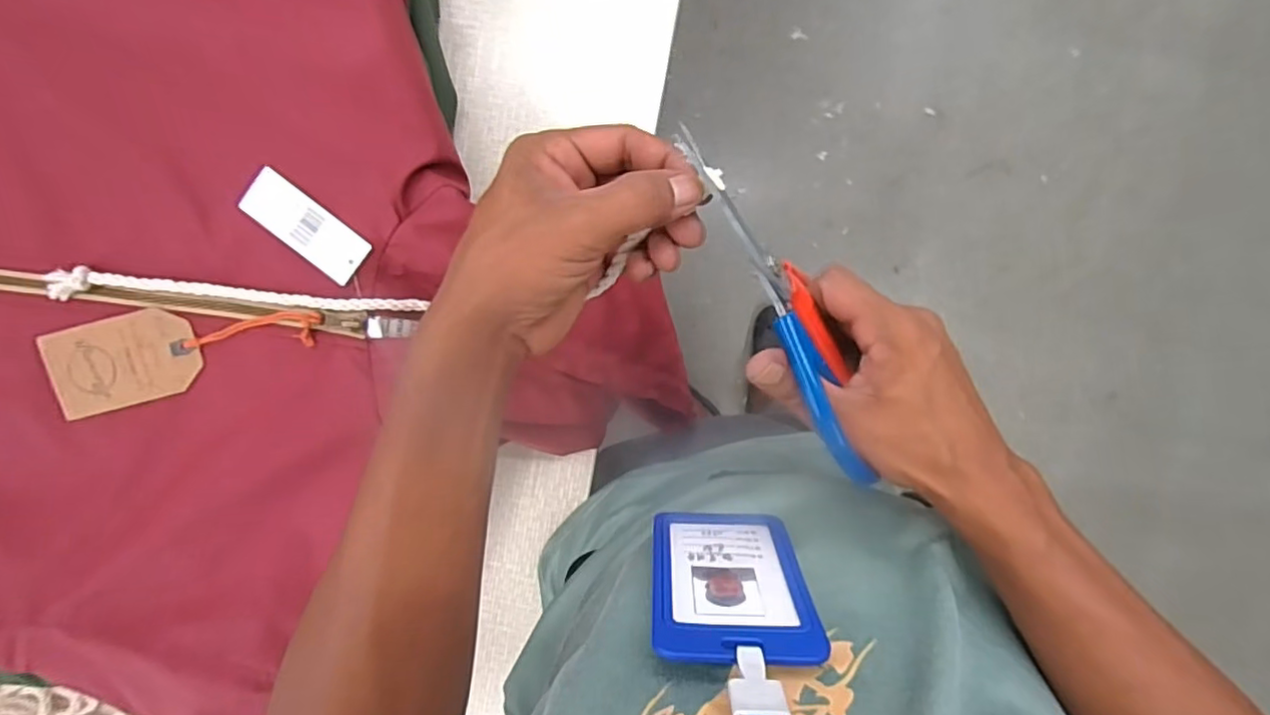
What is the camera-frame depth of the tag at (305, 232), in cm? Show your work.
Opposite edges: (249, 184), (358, 267)
True size across the line of sight ≈ 8.7 cm
Size in pixels = √((358 − 249)² + (267 − 184)²) = 137 px
Focal length ≈ 630 px
Distance from the camera = focal length × true size / size in pixels = 630 × 8.7 / 137 = 40.0 cm
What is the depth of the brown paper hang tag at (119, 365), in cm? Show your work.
Opposite edges: (45, 372), (194, 332)
True size across the line of sight ≈ 10.2 cm
Size in pixels = √((194 − 45)² + (372 − 332)²) = 154 px
Distance from the camera = focal length × true size / size in pixels = 630 × 10.2 / 154 = 41.7 cm
